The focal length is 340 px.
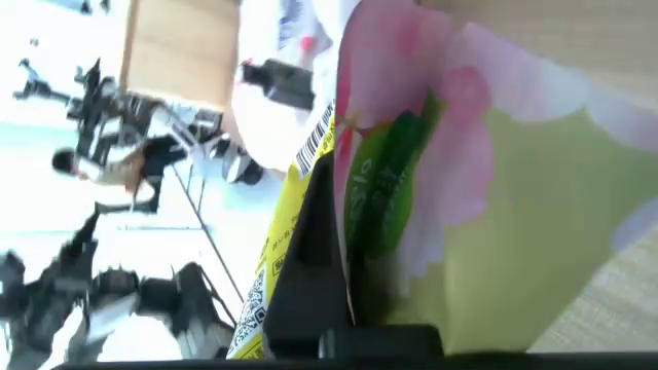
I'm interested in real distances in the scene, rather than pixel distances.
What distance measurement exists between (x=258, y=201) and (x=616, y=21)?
2.182 meters

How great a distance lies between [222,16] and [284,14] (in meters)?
0.417

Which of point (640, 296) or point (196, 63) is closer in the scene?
point (640, 296)

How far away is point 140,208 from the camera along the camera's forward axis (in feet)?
10.085

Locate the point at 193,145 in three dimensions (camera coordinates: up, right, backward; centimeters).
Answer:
(23.6, -83.6, -210.2)

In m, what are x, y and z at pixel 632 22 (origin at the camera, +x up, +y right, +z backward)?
(0.121, 0.229, -0.251)

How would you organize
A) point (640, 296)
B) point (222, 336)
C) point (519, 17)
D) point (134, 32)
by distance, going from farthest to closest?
point (134, 32)
point (222, 336)
point (519, 17)
point (640, 296)

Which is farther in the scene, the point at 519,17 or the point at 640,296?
the point at 519,17

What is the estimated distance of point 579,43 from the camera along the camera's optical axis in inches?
10.86

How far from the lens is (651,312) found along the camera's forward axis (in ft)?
0.740

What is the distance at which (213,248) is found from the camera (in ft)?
9.517

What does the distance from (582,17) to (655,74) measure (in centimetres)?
7.5

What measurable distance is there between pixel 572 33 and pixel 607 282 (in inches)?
7.97

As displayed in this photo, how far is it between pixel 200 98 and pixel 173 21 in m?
0.201

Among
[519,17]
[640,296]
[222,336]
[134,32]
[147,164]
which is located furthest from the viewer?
[147,164]

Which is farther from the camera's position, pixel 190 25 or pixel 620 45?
pixel 190 25

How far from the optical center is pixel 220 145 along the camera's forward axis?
2328mm

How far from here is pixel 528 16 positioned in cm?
31.1

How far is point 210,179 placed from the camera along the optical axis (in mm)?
3108

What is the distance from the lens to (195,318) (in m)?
0.607

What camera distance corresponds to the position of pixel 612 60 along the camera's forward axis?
257 mm

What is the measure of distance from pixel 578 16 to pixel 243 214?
7.825ft

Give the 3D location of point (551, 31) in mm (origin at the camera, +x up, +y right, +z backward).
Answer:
(134, 198, -294)
